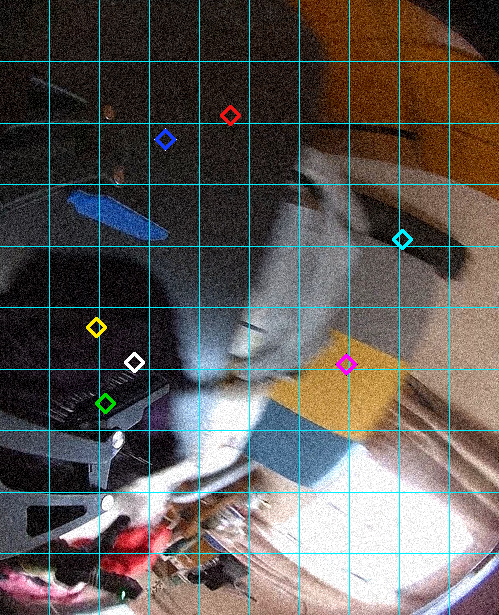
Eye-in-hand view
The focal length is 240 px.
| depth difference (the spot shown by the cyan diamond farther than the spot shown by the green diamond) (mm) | 637 |
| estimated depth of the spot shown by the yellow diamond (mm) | 236 |
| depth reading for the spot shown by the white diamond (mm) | 292 |
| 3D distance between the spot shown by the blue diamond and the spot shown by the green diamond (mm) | 264 |
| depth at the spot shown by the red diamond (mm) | 246 |
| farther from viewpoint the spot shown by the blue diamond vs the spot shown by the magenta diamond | spot shown by the magenta diamond |
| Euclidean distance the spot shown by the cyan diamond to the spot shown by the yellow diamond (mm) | 983 |
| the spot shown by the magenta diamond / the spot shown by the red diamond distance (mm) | 843 |
